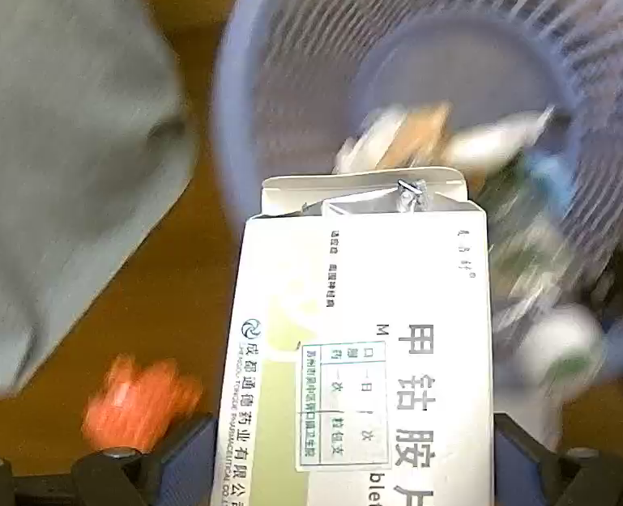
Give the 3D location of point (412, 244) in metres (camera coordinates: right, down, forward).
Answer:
(0.024, -0.002, 0.140)

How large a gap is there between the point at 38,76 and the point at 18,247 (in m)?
0.123

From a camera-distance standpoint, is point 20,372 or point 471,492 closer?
point 471,492

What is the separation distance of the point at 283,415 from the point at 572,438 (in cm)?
24.2

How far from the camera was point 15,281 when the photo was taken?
15.77 inches

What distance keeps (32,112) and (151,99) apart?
10.8cm

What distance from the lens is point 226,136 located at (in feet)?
0.757

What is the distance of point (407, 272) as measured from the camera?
0.137m

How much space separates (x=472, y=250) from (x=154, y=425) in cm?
25.3

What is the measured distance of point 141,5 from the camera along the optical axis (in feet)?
1.434

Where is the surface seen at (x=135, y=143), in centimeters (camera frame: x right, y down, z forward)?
(-13.8, -8.6, 44.7)

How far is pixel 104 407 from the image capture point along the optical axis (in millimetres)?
331

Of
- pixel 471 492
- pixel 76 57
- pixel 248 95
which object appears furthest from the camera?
pixel 76 57

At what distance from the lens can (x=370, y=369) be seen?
12.7 cm

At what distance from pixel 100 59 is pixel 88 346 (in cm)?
21.0

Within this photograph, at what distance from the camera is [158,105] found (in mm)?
461

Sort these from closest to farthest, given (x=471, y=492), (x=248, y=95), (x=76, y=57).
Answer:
(x=471, y=492), (x=248, y=95), (x=76, y=57)

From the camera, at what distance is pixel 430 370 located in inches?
4.92

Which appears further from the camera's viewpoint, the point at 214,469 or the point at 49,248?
the point at 49,248

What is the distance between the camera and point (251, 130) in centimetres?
23.5

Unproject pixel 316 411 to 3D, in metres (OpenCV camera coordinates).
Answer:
(0.001, 0.034, 0.125)

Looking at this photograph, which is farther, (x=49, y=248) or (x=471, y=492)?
(x=49, y=248)

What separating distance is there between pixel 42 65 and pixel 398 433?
0.363m
